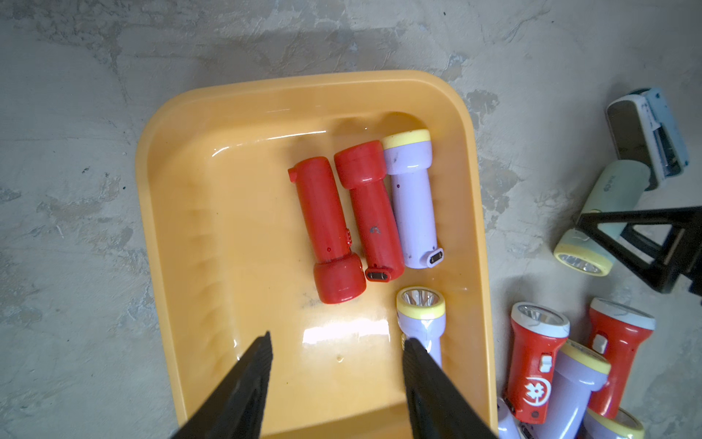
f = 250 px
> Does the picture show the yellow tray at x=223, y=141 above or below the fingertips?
above
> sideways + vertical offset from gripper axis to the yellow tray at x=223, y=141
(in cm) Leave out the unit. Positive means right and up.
(-11, 4)
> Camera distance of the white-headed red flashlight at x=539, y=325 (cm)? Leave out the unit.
26
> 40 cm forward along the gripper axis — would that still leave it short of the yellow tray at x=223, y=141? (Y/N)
N
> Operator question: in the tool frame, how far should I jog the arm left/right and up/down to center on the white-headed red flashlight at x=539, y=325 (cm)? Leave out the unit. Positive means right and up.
(21, -13)
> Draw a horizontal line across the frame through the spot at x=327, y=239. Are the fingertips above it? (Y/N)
N
